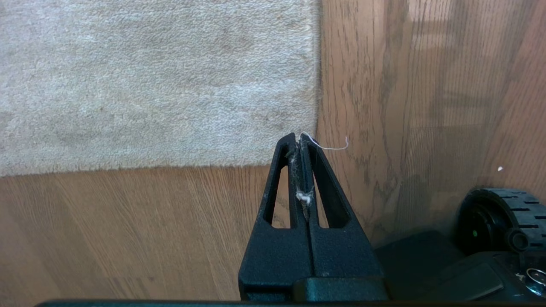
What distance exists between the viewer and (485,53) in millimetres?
388

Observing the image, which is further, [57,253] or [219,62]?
[57,253]

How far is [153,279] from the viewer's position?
0.628m

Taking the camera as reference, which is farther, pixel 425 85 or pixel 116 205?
pixel 116 205

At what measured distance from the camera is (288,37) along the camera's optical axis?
381mm

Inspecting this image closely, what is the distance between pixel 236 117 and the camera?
0.428 meters

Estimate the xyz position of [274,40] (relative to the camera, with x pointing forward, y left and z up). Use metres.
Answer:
(0.385, -0.001, 0.165)

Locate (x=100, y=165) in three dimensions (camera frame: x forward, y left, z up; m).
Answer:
(0.489, 0.307, -0.012)

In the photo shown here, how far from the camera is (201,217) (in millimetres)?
541

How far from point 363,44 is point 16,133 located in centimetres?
58.6

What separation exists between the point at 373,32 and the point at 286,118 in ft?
0.559

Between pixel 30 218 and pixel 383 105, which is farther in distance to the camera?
pixel 30 218

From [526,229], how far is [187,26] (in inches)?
20.33

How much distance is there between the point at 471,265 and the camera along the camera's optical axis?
0.320 metres

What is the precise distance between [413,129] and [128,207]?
540mm

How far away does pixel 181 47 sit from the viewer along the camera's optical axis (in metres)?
0.395

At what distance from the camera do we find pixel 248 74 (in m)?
0.406

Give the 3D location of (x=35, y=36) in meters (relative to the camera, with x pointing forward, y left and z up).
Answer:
(0.398, 0.344, 0.177)

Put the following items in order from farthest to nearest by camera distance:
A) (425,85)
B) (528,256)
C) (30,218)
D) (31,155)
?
(30,218)
(31,155)
(425,85)
(528,256)

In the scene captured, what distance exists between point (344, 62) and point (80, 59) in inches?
15.36

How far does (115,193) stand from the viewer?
52.8cm

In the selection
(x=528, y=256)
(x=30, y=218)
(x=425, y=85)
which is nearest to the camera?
(x=528, y=256)

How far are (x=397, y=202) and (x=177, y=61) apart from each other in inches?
17.36
